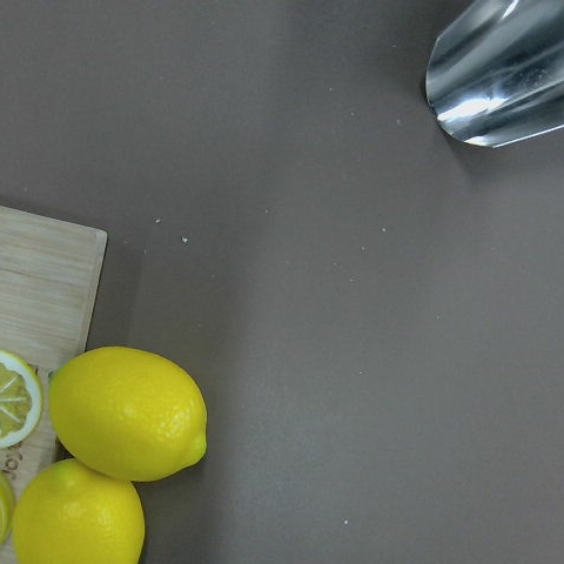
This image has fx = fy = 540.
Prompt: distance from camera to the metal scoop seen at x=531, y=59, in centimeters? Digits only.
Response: 29.2

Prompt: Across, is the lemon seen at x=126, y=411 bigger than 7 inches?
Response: no

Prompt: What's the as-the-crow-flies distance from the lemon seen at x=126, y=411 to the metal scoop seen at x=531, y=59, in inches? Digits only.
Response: 11.1

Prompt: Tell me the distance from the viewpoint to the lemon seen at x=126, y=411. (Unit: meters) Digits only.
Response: 0.270

